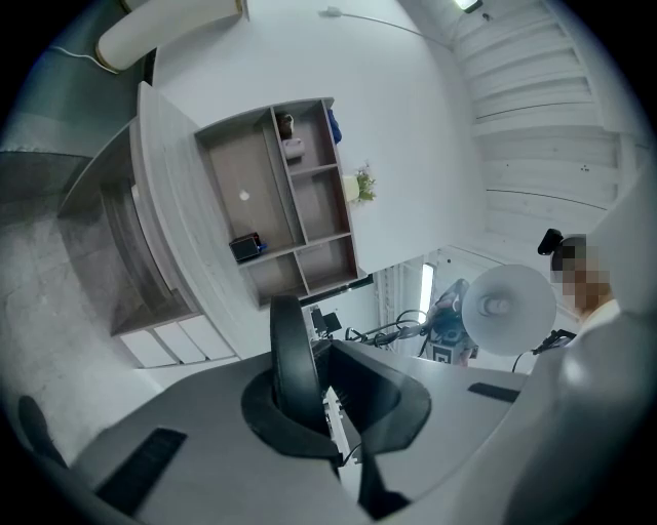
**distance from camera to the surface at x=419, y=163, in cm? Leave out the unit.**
80.1

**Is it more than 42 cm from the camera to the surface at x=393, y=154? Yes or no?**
Yes

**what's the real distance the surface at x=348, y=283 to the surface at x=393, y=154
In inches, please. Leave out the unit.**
31.5

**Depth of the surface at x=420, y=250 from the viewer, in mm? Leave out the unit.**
1024

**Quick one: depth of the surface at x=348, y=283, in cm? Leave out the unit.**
82.2

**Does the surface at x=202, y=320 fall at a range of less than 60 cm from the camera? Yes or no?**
Yes

